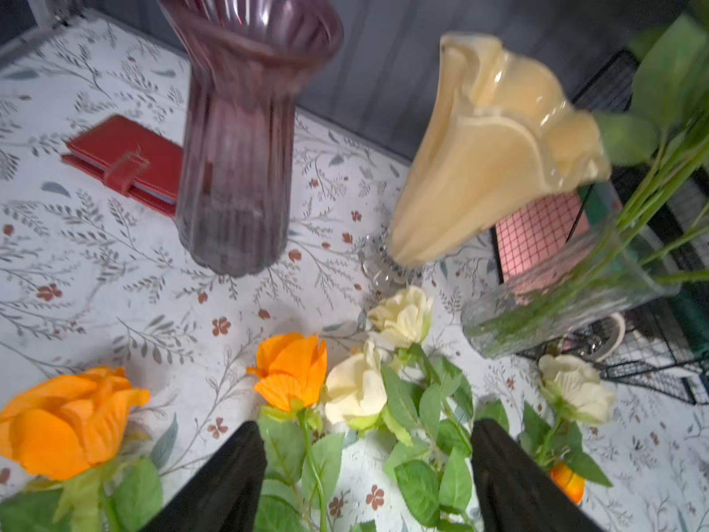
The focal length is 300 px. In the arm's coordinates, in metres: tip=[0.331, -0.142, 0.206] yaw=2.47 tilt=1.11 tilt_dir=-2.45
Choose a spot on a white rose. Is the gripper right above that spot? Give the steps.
White rose: pixel (570, 375)
Where the gripper would land: (279, 463)
Offset right in the image: about 0.325 m
Offset up in the image: about 0.089 m
Image right, in the arm's axes = (cos(yaw), sin(yaw)) = (cos(2.47), sin(2.47)) = (-0.783, 0.622)
Image up, in the arm's axes = (-sin(yaw), cos(yaw)) = (-0.622, -0.783)
Move = offset right * image right + offset up * image up = 0.325 * (-0.783, 0.622) + 0.089 * (-0.622, -0.783) = (-0.310, 0.132) m
New position = tip + move = (0.331, -0.142) + (-0.310, 0.132) = (0.021, -0.010) m
Length of the move = sqrt((-0.310)^2 + 0.132^2) = 0.337 m
Lined up (within 0.02 m)? 0.337 >= 0.02, so no
